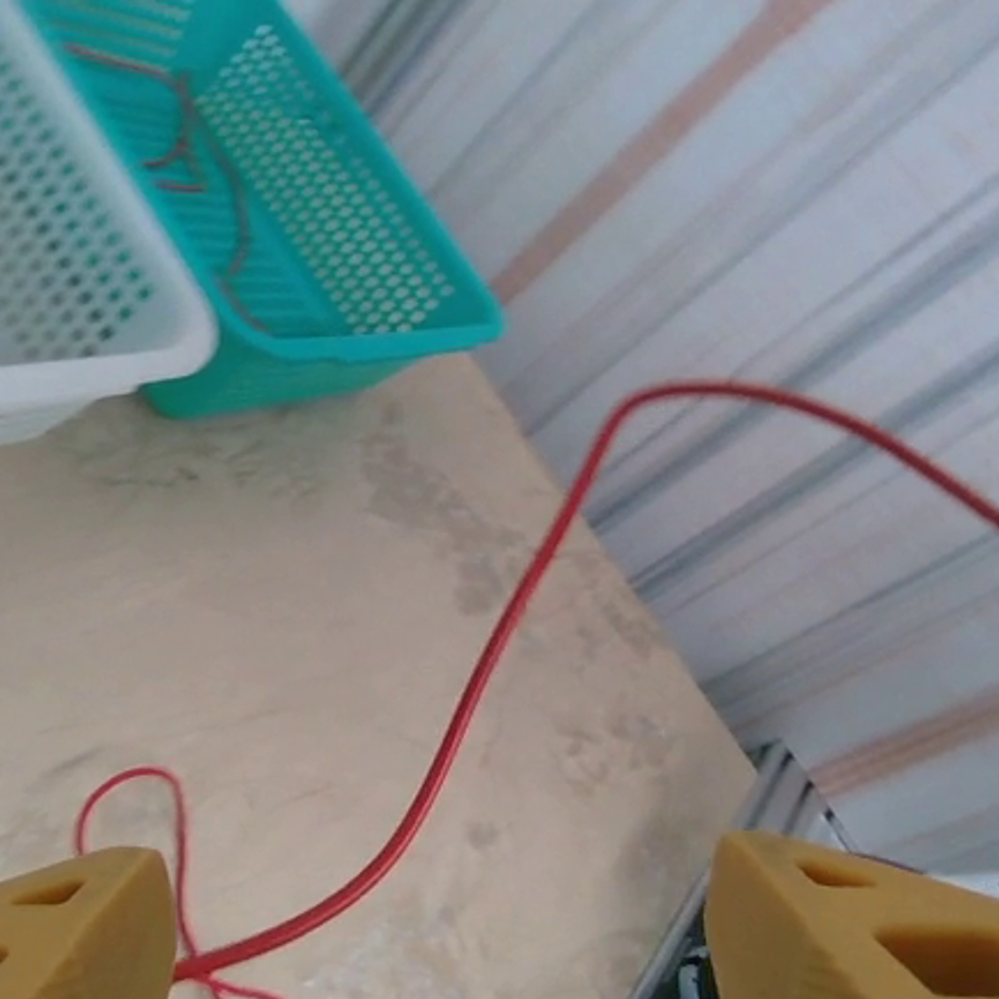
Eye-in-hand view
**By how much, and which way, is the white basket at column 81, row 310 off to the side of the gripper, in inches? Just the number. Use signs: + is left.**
+6.5

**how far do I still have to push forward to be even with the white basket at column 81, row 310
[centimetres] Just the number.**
35.5

